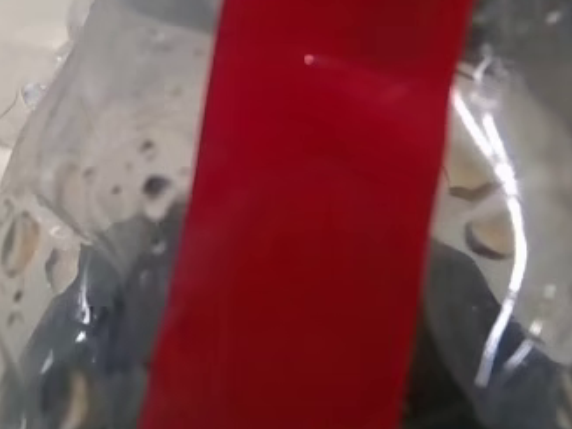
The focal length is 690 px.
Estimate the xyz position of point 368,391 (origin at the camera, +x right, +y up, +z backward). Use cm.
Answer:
(0.9, -2.1, -8.4)

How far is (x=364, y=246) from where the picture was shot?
0.329 feet

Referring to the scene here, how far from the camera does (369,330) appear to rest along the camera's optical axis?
88mm

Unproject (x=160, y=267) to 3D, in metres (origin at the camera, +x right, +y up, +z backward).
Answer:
(-0.018, -0.008, -0.100)

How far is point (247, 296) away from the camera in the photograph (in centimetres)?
8.9

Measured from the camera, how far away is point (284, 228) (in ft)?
0.319

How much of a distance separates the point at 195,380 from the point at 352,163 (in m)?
0.054

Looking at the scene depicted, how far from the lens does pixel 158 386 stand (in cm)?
10.7

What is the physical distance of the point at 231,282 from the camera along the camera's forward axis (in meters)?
0.092

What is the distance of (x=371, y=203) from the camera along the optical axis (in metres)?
0.111

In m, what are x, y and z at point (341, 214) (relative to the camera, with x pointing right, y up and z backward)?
(0.008, 0.000, -0.104)

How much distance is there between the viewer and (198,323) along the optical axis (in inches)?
3.49

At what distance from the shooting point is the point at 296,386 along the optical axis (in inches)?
3.22
